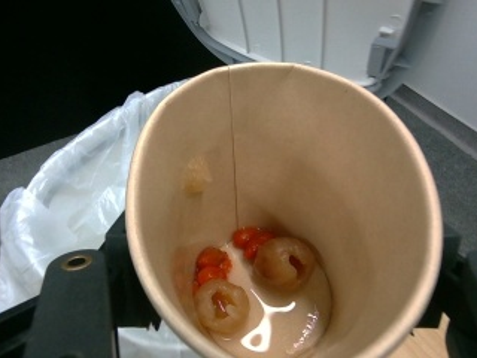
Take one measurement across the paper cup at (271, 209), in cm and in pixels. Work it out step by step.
Physical span: about 6.9 cm
Edges: (125, 209), (438, 209)
Span in the image = 438 - 125 = 313 px
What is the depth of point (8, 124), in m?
1.026
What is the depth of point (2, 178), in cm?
136.6
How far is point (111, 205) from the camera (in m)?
0.257
